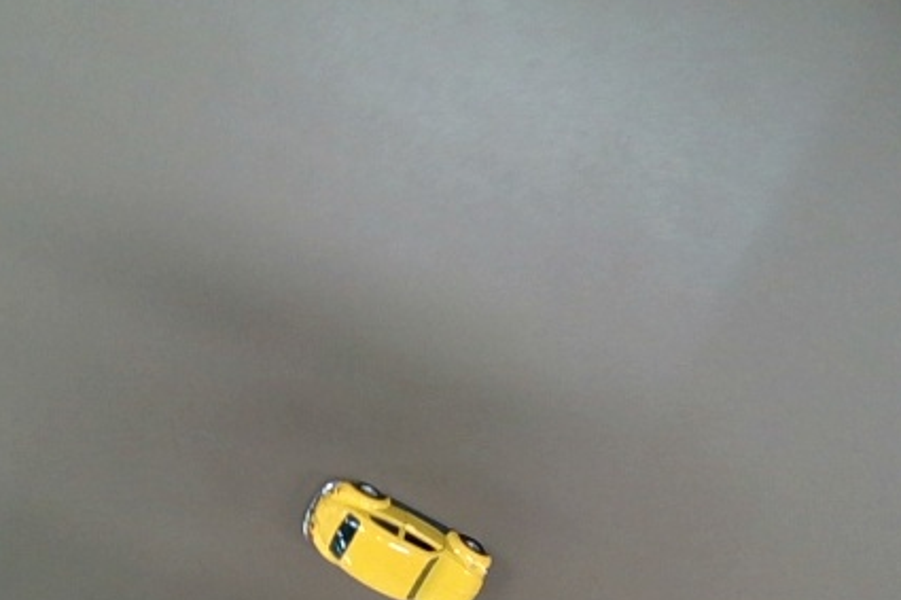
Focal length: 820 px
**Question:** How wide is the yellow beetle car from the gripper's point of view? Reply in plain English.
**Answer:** roughly 50 mm

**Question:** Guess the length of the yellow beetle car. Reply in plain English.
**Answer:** It measures roughly 107 mm.

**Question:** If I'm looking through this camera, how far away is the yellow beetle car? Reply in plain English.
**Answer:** Estimated at 449 mm.

